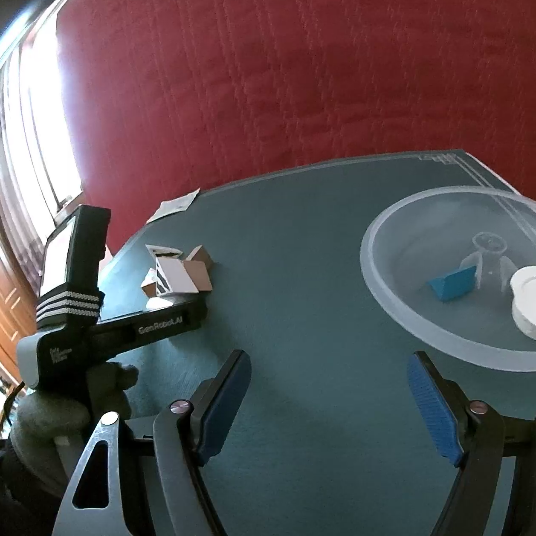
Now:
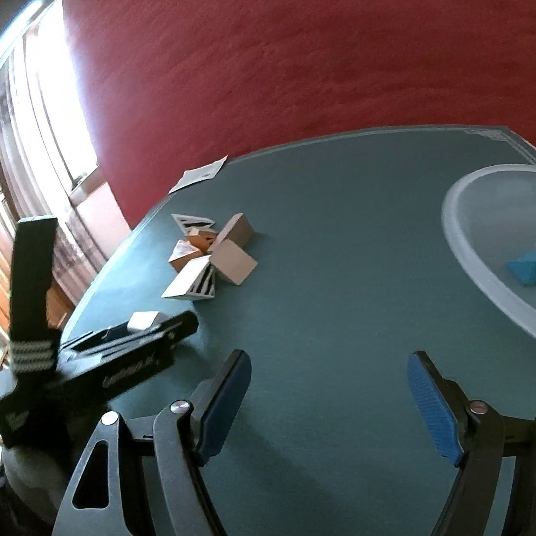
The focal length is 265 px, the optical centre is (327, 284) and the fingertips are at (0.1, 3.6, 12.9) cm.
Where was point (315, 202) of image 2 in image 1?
[269, 234]
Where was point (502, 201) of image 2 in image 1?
[434, 224]
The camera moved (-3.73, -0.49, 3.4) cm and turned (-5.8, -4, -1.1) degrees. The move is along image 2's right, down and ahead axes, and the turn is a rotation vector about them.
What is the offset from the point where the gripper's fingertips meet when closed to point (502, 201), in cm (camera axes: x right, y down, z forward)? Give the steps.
Same point in image 1: (434, 224)
Lens distortion: too large to triangulate
Estimated depth ≈ 20.6 cm
Right of the camera ≈ 16.8 cm
Down from the camera ≈ -8.0 cm
From the fingertips = (right, down, depth) - fingertips = (16.8, -8.0, 20.6) - (0.1, 3.6, 12.9) = (16.7, -11.6, 7.7) cm
Is that point where the fingertips would close? no
